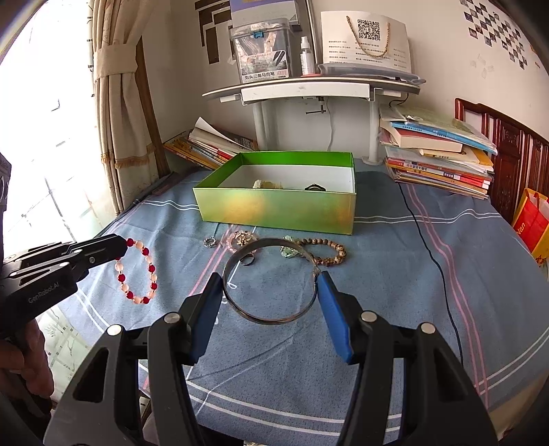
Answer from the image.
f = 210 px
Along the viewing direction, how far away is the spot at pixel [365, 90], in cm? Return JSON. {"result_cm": 29.5}
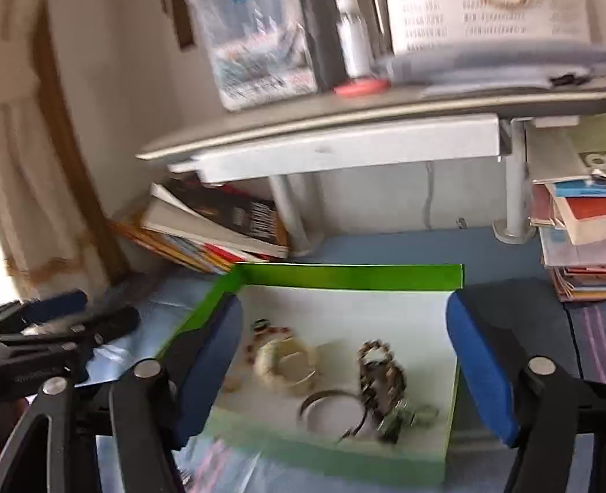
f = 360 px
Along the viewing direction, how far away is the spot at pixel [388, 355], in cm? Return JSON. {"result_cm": 30.6}
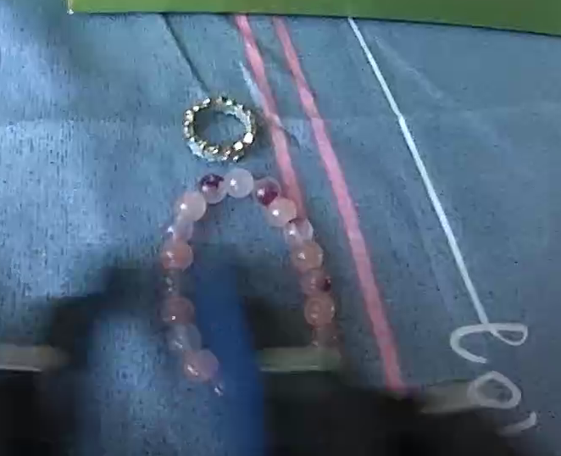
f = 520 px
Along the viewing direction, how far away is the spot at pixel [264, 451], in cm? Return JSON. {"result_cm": 11.2}
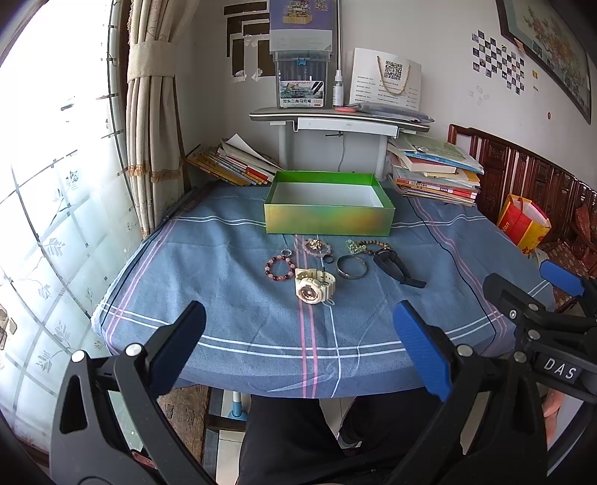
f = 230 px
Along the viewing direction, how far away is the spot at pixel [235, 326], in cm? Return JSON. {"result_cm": 30.9}
